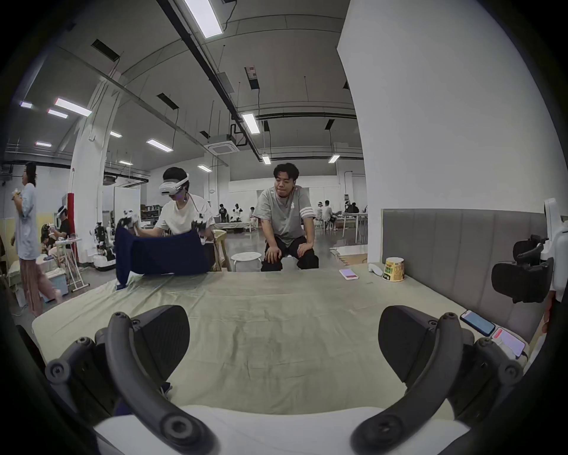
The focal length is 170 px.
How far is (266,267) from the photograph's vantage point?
4.110 ft

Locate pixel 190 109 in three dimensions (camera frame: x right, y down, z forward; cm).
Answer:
(-363.4, -455.7, 476.8)

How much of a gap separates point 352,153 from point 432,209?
887.6 centimetres

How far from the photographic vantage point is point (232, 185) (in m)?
8.266

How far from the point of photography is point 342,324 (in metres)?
0.480

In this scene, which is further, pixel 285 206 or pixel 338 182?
pixel 338 182

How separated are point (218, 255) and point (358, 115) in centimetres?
191.5

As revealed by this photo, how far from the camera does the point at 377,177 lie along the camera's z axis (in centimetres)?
125.5

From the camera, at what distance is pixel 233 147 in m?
5.348

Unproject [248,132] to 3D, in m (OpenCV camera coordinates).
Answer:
(-1.267, -3.384, 5.277)

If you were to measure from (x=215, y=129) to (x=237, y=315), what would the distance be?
8121mm

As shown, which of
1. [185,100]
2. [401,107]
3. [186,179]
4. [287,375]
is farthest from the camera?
[185,100]

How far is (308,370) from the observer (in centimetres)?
31.1

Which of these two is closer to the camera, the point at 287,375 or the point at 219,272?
the point at 287,375

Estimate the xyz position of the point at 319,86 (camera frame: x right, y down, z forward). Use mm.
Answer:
(1203, -4781, 4316)

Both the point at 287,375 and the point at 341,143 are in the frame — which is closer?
the point at 287,375

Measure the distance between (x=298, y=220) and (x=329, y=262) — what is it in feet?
5.577

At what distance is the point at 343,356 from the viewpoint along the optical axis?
13.50 inches

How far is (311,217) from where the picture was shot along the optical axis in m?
1.373

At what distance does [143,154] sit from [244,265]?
9.480 meters

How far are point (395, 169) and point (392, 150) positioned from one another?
0.492ft

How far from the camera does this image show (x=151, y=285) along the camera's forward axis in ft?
2.512

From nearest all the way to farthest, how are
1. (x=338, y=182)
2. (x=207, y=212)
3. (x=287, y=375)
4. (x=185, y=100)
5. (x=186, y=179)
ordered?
(x=287, y=375)
(x=186, y=179)
(x=207, y=212)
(x=185, y=100)
(x=338, y=182)
